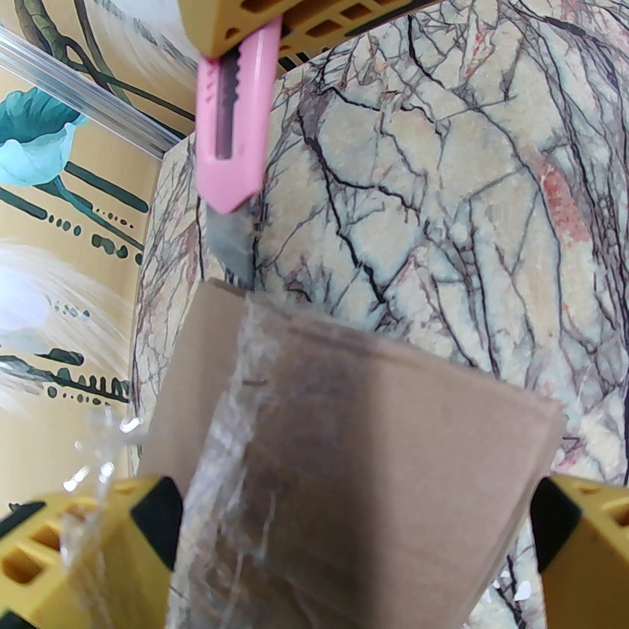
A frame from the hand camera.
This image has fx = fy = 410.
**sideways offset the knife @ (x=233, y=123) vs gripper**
Left: 0.028 metres

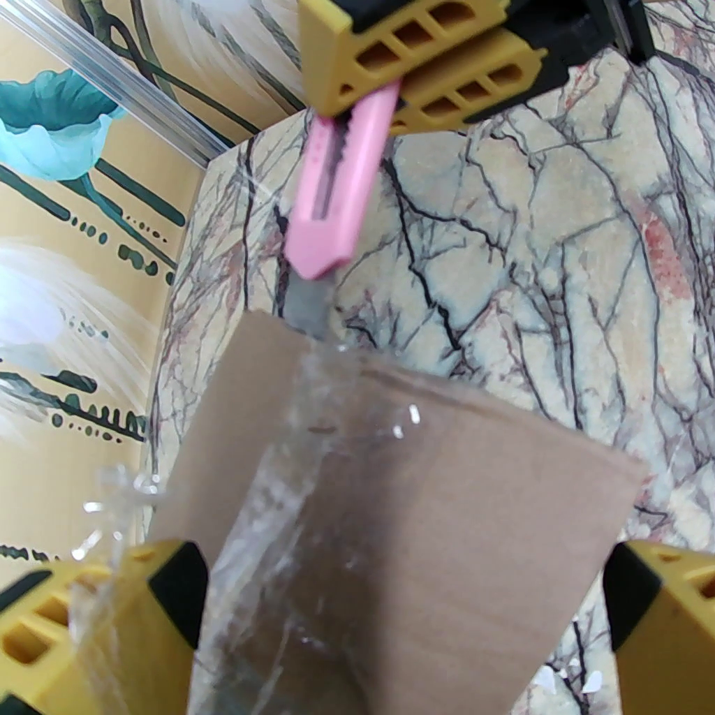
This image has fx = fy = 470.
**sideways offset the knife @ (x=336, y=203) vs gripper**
Left: 0.011 metres

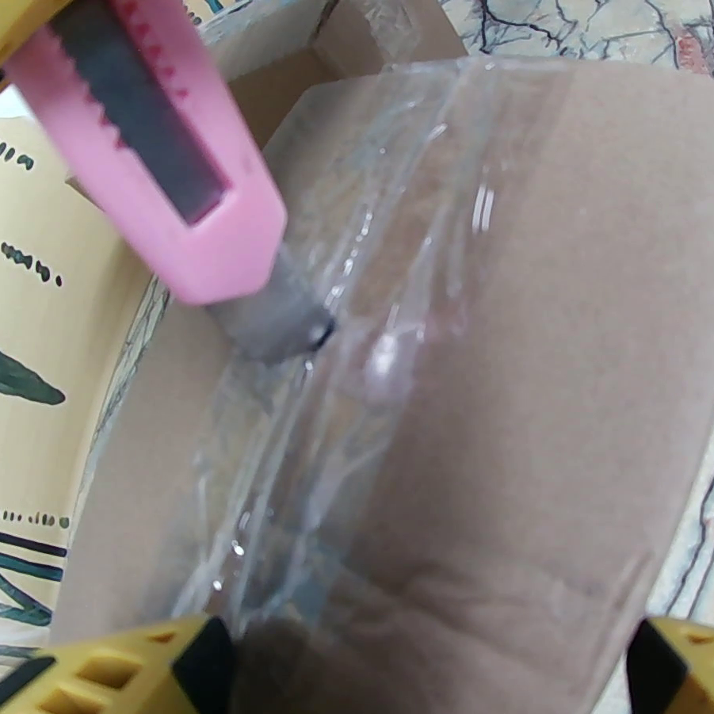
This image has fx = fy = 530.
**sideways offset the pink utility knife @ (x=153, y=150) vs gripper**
Left: 0.033 metres

